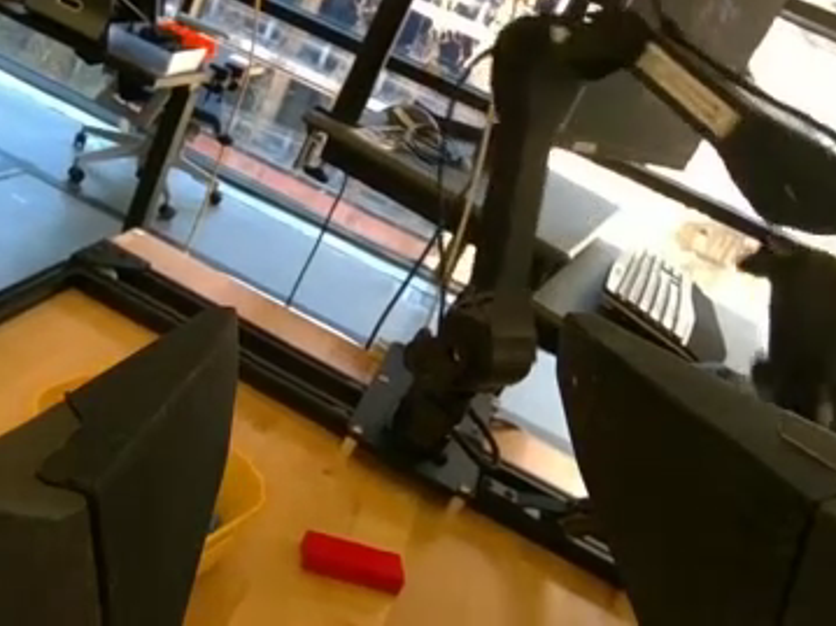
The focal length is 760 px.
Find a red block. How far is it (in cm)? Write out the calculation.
Location: (343, 559)
Opposite edges: (302, 548), (403, 576)
Span in pixels = √((403 − 302)² + (576 − 548)²) = 105 px
Physical span ≈ 7.5 cm
Distance = focal length × physical span ÷ span in pixels = 760 × 7.5 ÷ 105 = 54.3 cm
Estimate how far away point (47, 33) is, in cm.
194.8
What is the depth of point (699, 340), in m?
1.049
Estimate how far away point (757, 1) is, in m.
1.121
